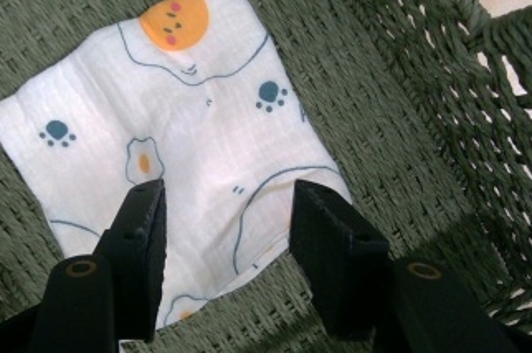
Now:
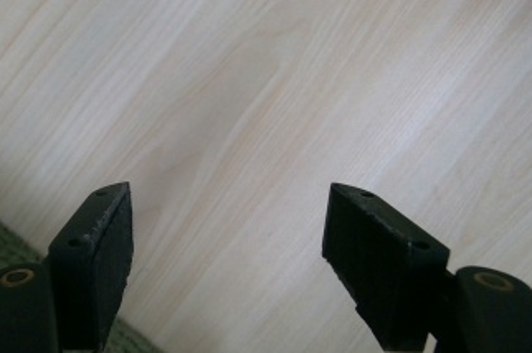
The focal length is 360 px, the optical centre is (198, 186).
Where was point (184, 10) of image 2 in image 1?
out of view
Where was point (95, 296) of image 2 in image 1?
on the gripper
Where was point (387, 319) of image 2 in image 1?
on the gripper
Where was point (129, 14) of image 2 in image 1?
out of view
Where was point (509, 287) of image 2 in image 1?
on the gripper
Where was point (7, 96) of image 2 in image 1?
out of view
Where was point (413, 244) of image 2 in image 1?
on the gripper
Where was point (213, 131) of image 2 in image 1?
out of view
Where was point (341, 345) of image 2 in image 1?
out of view
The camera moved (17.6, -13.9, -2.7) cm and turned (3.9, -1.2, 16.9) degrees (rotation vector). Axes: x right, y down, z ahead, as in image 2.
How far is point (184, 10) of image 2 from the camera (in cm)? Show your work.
In image 1: out of view, so can't triangulate
Depth by eye ≈ 21.6 cm
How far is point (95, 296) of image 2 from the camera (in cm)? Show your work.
In image 1: it moves with the camera, so can't triangulate
Depth by eye ≈ 7.1 cm
